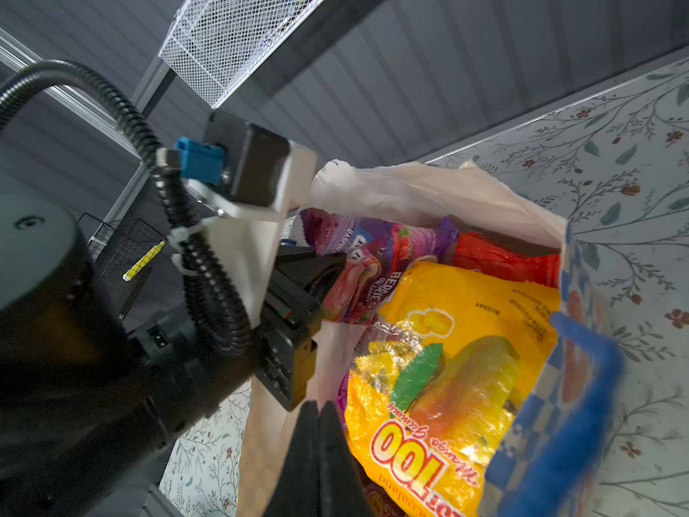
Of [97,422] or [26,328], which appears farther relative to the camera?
[97,422]

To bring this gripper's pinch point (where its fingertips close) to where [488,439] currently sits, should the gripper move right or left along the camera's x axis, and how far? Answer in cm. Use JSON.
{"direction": "right", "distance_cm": 9.6}

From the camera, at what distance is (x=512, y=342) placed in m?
0.200

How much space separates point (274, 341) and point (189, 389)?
4.4 cm

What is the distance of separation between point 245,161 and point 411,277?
0.174 meters

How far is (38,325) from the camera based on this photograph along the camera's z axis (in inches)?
2.69

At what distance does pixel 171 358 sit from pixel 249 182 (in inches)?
3.42

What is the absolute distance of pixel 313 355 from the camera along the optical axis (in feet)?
0.527

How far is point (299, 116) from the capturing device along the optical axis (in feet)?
2.057

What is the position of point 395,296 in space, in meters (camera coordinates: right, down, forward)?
(0.041, 0.029, 0.248)

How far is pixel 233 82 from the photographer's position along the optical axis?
437 mm

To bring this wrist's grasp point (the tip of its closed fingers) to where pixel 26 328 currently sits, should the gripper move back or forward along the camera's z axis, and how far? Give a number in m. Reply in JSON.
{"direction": "back", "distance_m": 0.029}

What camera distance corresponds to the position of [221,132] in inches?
4.55

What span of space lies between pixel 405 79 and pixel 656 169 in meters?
0.360

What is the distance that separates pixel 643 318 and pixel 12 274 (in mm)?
462

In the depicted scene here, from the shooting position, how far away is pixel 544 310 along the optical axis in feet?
0.687

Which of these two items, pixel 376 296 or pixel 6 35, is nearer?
pixel 376 296

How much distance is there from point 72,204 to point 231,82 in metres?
0.535

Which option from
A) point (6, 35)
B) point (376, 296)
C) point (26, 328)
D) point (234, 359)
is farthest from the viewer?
point (6, 35)

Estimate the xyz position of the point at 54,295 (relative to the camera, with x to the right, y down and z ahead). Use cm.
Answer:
(-7.7, 0.9, 7.1)

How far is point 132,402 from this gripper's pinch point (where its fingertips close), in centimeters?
7.4

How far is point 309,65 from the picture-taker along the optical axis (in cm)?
52.9

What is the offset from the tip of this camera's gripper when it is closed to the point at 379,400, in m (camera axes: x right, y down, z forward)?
(0.035, 0.053, 0.133)

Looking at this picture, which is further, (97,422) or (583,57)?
(583,57)

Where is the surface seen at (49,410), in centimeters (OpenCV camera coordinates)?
(-8.5, 4.1, 7.7)

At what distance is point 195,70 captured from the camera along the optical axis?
17.10 inches

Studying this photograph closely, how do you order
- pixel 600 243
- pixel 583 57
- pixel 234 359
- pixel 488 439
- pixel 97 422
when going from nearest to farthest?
1. pixel 97 422
2. pixel 234 359
3. pixel 488 439
4. pixel 600 243
5. pixel 583 57
